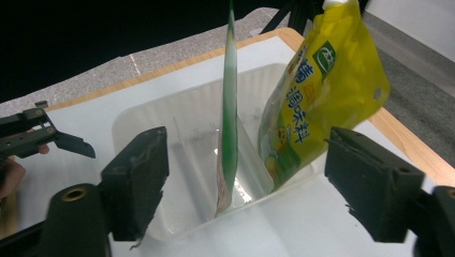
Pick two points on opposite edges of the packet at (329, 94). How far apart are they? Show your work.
True size ~ 16.7 cm
Endpoints: (275, 189), (367, 30)
Apparent size = sqrt((367 - 275)**2 + (189 - 30)**2) = 184 px
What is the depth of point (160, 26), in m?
1.161
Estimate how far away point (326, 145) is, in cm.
17.7
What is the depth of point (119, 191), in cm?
6.7
